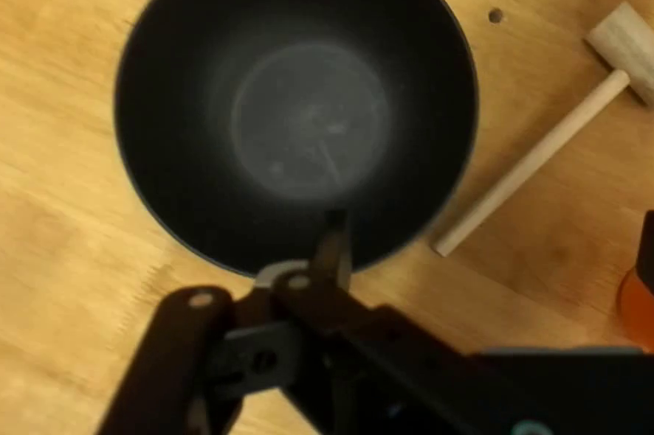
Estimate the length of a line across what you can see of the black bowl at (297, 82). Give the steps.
Real size: about 17.1 cm
Opposite edges: (115, 111), (476, 89)
Apparent size = sqrt((476 - 115)^2 + (111 - 89)^2) = 362 px
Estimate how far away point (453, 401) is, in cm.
7.4
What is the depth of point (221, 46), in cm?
30.0
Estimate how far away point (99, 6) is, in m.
0.32
